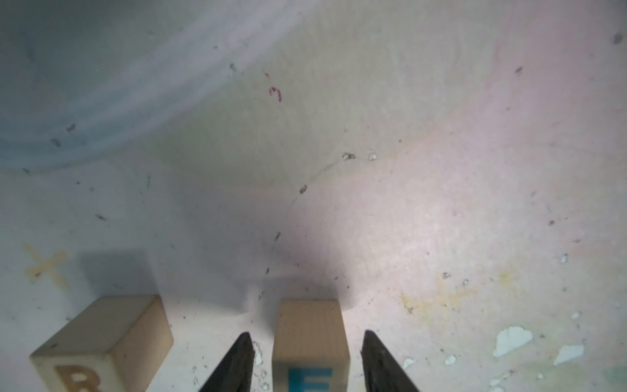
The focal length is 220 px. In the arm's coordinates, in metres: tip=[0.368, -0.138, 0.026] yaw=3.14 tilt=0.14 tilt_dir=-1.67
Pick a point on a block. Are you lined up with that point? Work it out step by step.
Block: at (105, 353)
Going straight down, the gripper lands at: (306, 334)
Gap right in the picture ~ -0.075 m
Gap up in the picture ~ 0.006 m (measured parallel to the ground, though from here the point appears below the landing spot)
Picture right, in the arm's axes = (cos(yaw), sin(yaw)) = (cos(3.14), sin(3.14)) = (-1.000, 0.002)
Picture up, in the arm's axes = (-sin(yaw), cos(yaw)) = (-0.002, -1.000)
Move = gap right * picture right + gap up * picture up = -0.075 * (-1.000, 0.002) + 0.006 * (-0.002, -1.000) = (0.075, -0.006) m
Target = tip + move = (0.368, -0.138) + (0.075, -0.006) = (0.443, -0.144) m
Distance to move = sqrt(0.075**2 + (-0.006)**2) = 0.075 m
Lined up (within 0.02 m)? 0.075 >= 0.02, so no
